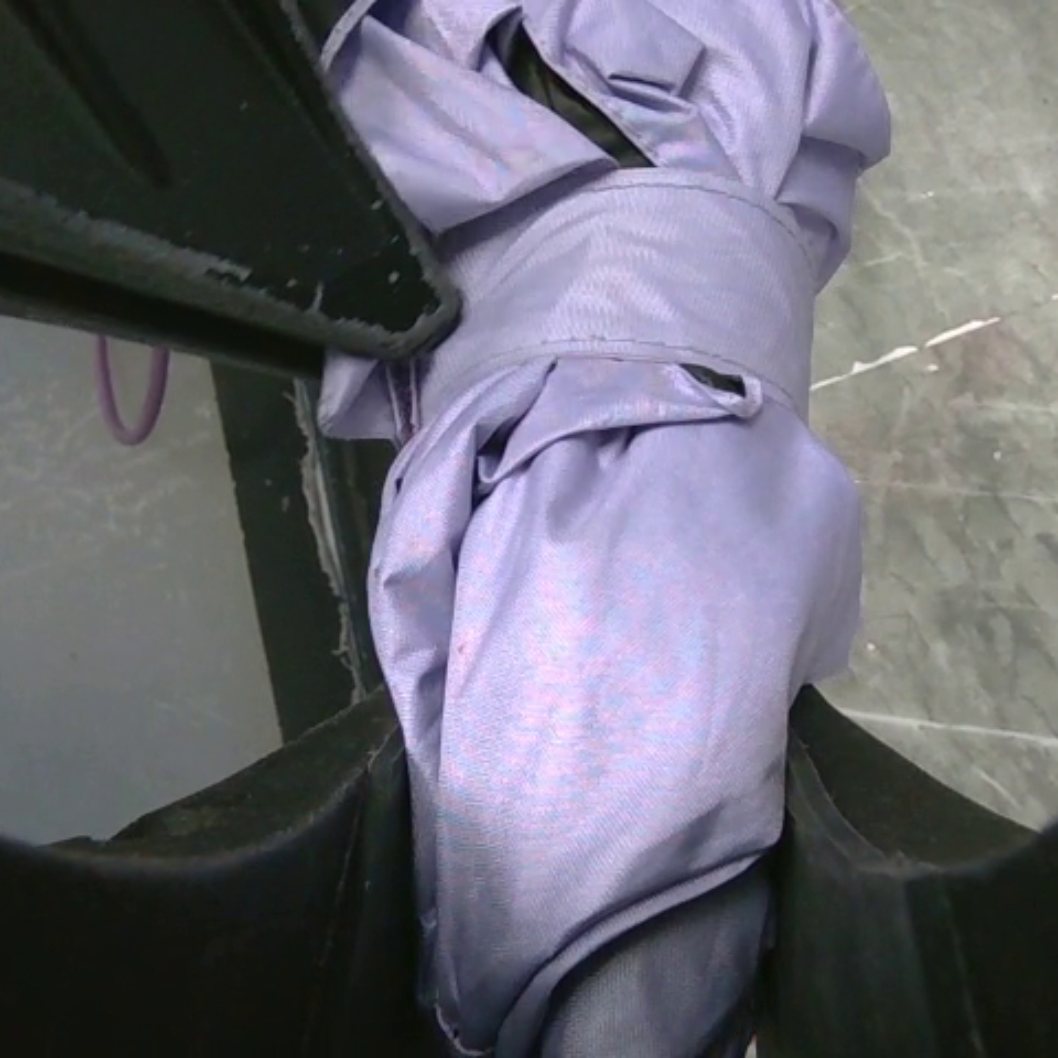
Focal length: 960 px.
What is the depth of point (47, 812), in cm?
51.7
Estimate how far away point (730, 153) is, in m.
0.121
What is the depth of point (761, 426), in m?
0.103
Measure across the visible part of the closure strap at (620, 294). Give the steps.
True size: about 4.4 cm
Opposite edges: (468, 294), (814, 294)
Size in the image = 814 - 468 = 346 px
